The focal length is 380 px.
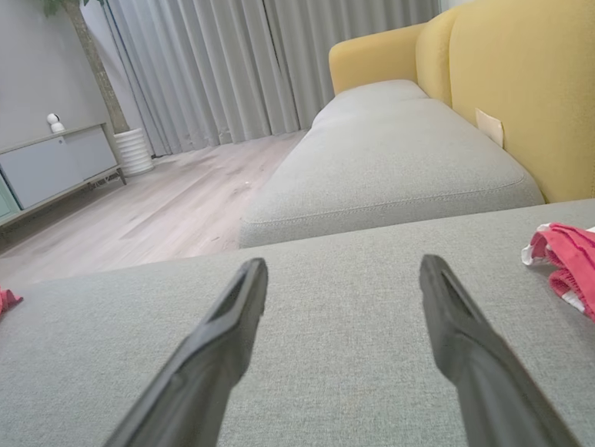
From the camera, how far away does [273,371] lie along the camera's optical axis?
0.264 m

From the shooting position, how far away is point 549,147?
602 mm

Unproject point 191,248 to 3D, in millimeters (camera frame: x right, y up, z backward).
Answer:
(-432, -104, -1606)

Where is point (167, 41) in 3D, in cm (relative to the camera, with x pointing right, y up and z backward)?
(-123.8, 174.5, -382.8)

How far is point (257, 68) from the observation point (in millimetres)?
3791

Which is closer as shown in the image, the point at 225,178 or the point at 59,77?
the point at 225,178

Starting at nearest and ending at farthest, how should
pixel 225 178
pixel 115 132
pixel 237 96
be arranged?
pixel 225 178
pixel 115 132
pixel 237 96

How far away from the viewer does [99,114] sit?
3.587 m

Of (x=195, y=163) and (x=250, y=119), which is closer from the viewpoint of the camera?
(x=195, y=163)

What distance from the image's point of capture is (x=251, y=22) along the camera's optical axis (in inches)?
142.58

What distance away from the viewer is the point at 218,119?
405.4 cm

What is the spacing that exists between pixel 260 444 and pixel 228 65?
3.986m

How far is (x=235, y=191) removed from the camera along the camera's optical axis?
2270 millimetres

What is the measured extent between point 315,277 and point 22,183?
101.34 inches

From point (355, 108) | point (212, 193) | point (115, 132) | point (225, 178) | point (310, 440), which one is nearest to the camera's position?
point (310, 440)

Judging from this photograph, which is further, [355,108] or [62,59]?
[62,59]

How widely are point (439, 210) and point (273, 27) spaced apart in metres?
3.526

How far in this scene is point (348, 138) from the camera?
3.377 ft

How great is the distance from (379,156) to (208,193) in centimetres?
173.4

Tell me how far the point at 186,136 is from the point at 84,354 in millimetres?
4093

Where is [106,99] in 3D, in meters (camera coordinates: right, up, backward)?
(-1.626, 1.056, -3.452)

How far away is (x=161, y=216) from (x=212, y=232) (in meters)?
0.531

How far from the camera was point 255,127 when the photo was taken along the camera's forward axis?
157.82 inches
